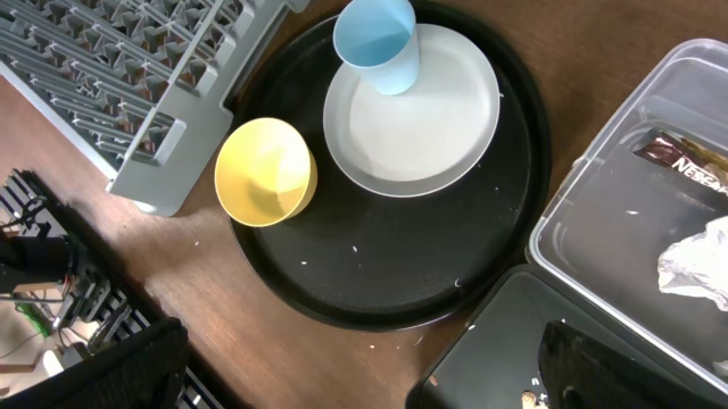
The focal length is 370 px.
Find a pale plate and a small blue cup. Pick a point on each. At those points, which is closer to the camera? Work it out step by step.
Pale plate: at (407, 140), depth ≈ 40.3 cm
Small blue cup: at (375, 28), depth ≈ 36.4 cm
Depths: 36.4 < 40.3
Closer to the camera: small blue cup
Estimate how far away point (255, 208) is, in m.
0.435
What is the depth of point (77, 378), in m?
0.062
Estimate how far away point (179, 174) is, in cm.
46.3
